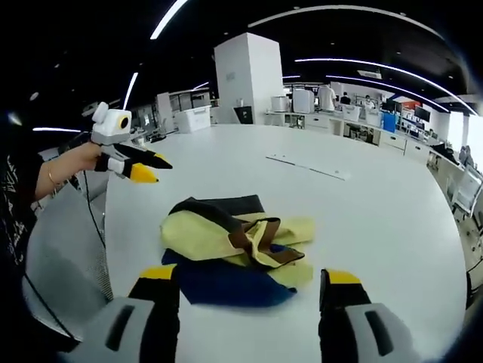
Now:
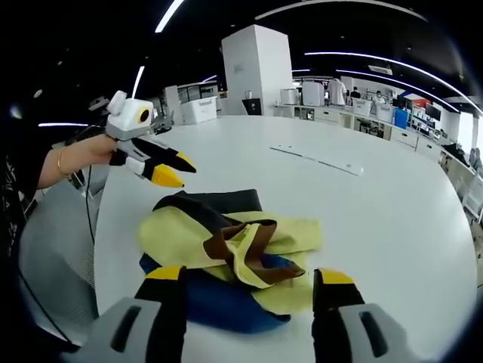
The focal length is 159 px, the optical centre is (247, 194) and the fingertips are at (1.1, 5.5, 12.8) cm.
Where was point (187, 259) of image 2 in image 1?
[211, 251]
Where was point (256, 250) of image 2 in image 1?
[266, 241]
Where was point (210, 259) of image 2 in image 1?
[233, 248]
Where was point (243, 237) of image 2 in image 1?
[256, 231]
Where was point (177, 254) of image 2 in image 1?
[201, 247]
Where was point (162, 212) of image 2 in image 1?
[180, 215]
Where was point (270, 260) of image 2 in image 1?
[277, 248]
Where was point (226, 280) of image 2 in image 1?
[244, 265]
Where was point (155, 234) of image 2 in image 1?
[177, 233]
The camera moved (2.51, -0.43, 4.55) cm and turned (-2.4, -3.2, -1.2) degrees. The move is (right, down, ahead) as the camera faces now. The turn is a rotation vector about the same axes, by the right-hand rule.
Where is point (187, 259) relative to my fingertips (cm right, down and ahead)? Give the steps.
In image 1: (211, 251)
Lens distortion: too large to triangulate
Depth by eye ≈ 14.0 cm
Right of the camera ≈ -6.0 cm
Down from the camera ≈ 6.5 cm
From the fingertips = (right, down, depth) - fingertips = (-6.0, 6.5, 14.0) - (1.1, 5.5, 12.8) = (-7.1, 1.0, 1.2) cm
If I closed now, would that point be between the fingertips? no
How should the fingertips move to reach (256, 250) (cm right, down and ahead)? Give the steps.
In image 1: (266, 241)
Lens distortion: small
Corrected for the turn = (266, 241) rotated by (2.4, 3.2, 1.2) degrees = (274, 235)
Disparity in x = 274 - 256 = 18 px
Pixels from centre = 274 - 247 = 27 px
Depth = (focal length × move right - pixels from centre × move ahead) / disparity = (159 × 2.51 - 27 × 4.55) / 18 = (399.09 - 122.85) / 18 = 276.24 / 18 = 15.3 cm
Right of the camera ≈ 0.9 cm
Down from the camera ≈ 5.7 cm
From the fingertips = (right, down, depth) - fingertips = (0.9, 5.7, 15.3) - (1.1, 5.5, 12.8) = (-0.2, 0.2, 2.5) cm
If I closed now, would that point be between the fingertips? no
